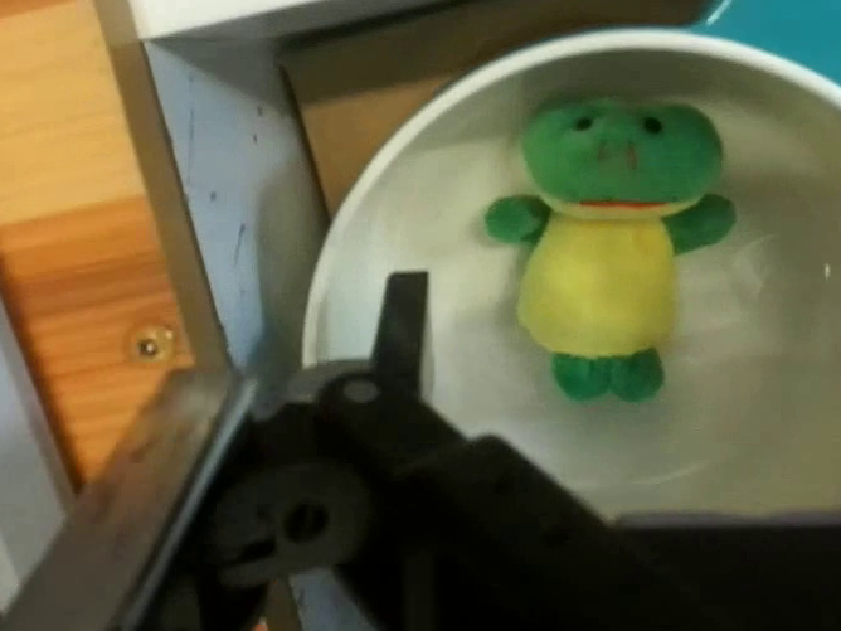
the yellow-green belly at (602, 272) width (real): 3.3 centimetres.
the soft green-and-yellow plush toy at (625, 159) / the yellow-green belly at (602, 272) distance: 2.7 centimetres.
